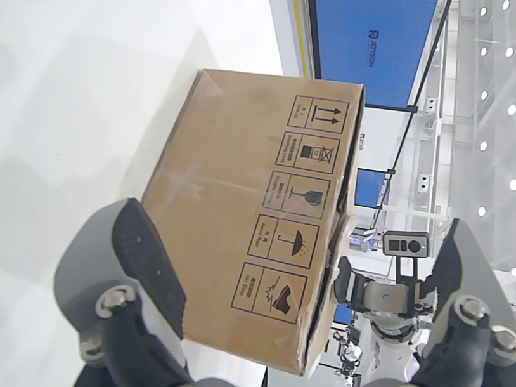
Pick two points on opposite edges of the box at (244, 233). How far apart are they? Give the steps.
Real size ≈ 22.9 cm
Edge pixels: (233, 352), (260, 75)
Size in pixels = √((260 − 233)² + (352 − 75)²) = 278 px
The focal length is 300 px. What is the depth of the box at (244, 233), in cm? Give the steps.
Distance from the camera = focal length × real size ÷ size in pixels = 300 × 22.9 ÷ 278 = 24.7 cm
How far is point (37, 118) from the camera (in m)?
0.160
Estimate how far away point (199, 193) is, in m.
0.234
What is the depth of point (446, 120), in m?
6.555
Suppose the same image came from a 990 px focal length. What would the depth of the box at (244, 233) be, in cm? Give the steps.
Distance from the camera = focal length × real size ÷ size in pixels = 990 × 22.9 ÷ 278 = 81.6 cm
